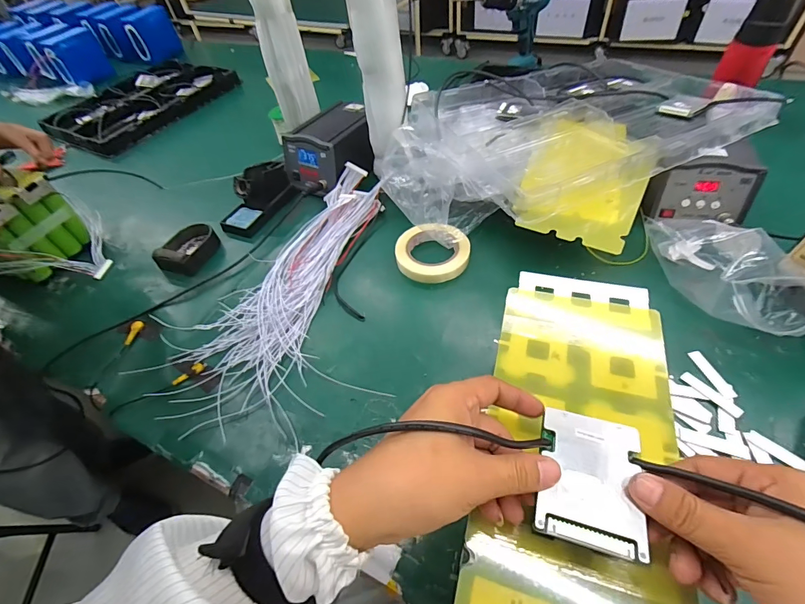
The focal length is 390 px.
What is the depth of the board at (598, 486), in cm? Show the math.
Opposite edges: (547, 408), (649, 563)
True span ≈ 11.6 cm
Span in pixels = √((649 - 547)² + (563 - 408)²) = 186 px
Depth = focal length × true span / span in pixels = 390 × 11.6 / 186 = 24.3 cm
